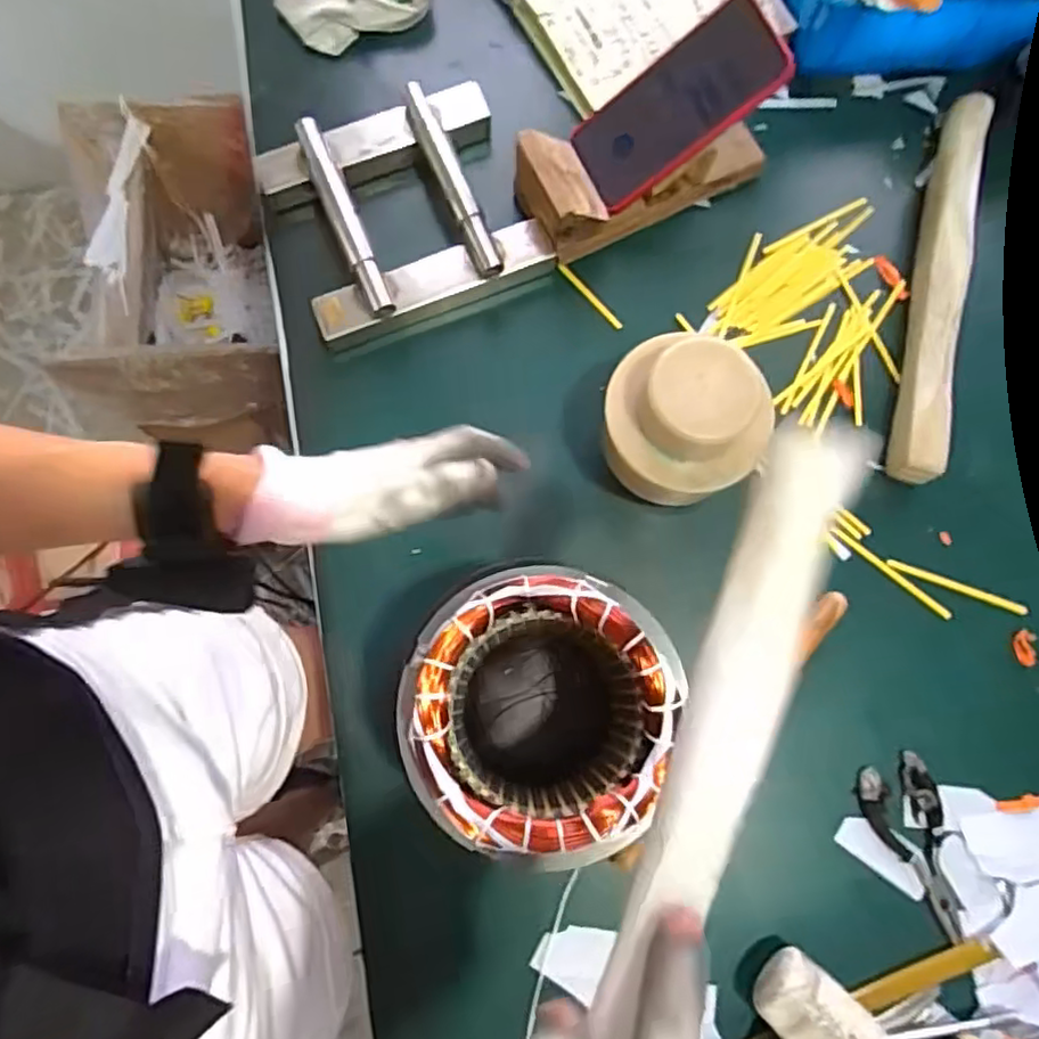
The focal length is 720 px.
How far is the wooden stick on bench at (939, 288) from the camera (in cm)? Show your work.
Edges: (967, 94), (912, 484)
True size ≈ 31.7 cm
Size in pixels = √((967 − 912)² + (484 − 94)²) = 394 px
Depth = focal length × true size ÷ size in pixels = 720 × 31.7 ÷ 394 = 57.9 cm
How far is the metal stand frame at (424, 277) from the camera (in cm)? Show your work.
Edges: (261, 198), (489, 113)
True size ≈ 19.9 cm
Size in pixels = √((489 − 261)² + (198 − 113)²) = 243 px
Depth = focal length × true size ÷ size in pixels = 720 × 19.9 ÷ 243 = 59.0 cm
